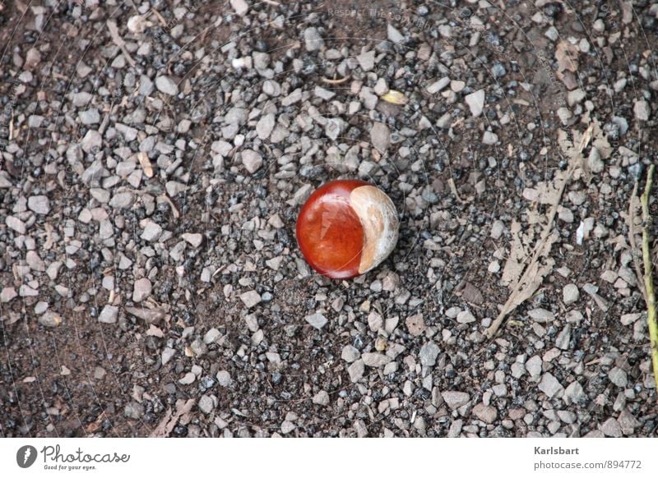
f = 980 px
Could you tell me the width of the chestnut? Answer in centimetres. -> about 3.1 centimeters
